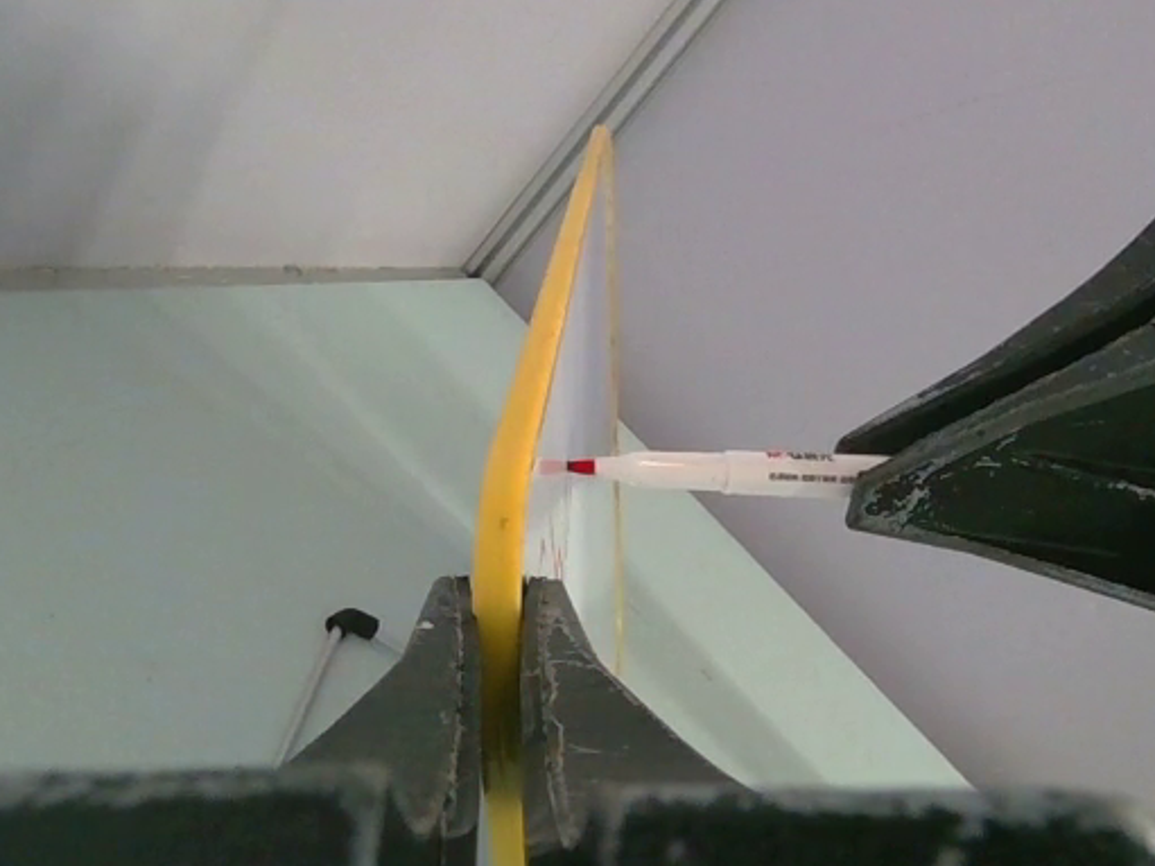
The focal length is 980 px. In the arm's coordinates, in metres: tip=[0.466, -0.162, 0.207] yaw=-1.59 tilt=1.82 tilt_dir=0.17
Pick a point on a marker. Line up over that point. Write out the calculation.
Marker: at (704, 471)
Spot straight below the gripper: below the image
Offset right in the image ≈ 0.046 m
Offset up in the image ≈ 0.070 m
Image right, in the arm's axes = (cos(yaw), sin(yaw)) = (cos(-1.59), sin(-1.59)) = (-0.019, -1.000)
Image up, in the arm's axes = (-sin(yaw), cos(yaw)) = (1.000, -0.019)
Move = offset right × image right + offset up × image up = 0.046 × (-0.019, -1.000) + 0.070 × (1.000, -0.019) = (0.069, -0.047) m
Goal = tip + move = (0.466, -0.162) + (0.069, -0.047) = (0.535, -0.209) m
Length of the move = √(0.069² + (-0.047)²) = 0.083 m
Lined up before moving (within 0.02 m)? 0.083 ≥ 0.02, so no
